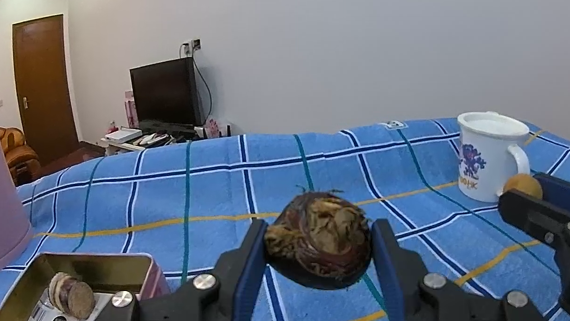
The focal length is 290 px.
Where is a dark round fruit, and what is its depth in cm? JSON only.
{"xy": [318, 242], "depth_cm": 10.3}
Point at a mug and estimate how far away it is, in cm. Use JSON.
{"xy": [493, 156], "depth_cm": 29.4}
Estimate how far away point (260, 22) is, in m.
1.415
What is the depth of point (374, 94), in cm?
130.1
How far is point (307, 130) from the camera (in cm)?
151.5
